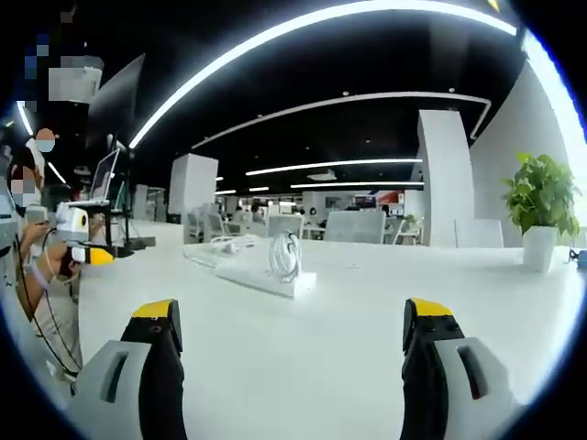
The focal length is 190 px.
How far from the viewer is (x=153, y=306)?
7.9 cm

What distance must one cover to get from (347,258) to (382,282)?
0.27 metres

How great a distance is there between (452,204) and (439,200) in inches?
8.48

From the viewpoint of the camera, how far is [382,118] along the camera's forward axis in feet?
9.12

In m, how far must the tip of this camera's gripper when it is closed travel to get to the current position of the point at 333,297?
0.20

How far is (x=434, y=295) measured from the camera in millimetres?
261

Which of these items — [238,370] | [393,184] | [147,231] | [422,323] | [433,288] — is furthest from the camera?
[393,184]

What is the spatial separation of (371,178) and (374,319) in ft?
14.81

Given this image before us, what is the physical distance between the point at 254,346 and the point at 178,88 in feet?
10.18

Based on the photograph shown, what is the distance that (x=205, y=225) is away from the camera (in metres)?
3.45

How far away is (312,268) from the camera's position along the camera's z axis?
50.0 centimetres

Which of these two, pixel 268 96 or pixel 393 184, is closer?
pixel 268 96

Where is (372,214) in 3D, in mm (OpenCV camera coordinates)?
(549, -27, 1252)

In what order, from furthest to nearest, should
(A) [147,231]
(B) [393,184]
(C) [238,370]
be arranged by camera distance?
(B) [393,184] → (A) [147,231] → (C) [238,370]

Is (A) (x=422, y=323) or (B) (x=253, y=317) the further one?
(B) (x=253, y=317)

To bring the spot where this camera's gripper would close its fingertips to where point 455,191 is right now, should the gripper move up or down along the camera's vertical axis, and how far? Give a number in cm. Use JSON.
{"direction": "up", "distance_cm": 44.7}

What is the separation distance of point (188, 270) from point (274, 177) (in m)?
4.71

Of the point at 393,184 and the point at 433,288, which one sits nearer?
the point at 433,288

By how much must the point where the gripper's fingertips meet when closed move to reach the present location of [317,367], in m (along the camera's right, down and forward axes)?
(0.012, 0.081, 0.012)

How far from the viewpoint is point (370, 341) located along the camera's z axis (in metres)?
0.17

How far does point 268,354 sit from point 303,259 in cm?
45.8

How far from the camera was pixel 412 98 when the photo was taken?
206.4 cm

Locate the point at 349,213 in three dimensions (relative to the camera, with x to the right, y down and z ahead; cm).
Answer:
(41.9, -4.3, 138.2)

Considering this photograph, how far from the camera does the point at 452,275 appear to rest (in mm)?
350

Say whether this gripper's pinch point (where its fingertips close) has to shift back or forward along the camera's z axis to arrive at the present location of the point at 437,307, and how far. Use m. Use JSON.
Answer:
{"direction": "back", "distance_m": 0.050}

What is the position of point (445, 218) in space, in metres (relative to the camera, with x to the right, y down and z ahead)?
(2.122, -0.004, 2.091)

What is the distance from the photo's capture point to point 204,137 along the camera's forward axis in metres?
3.77
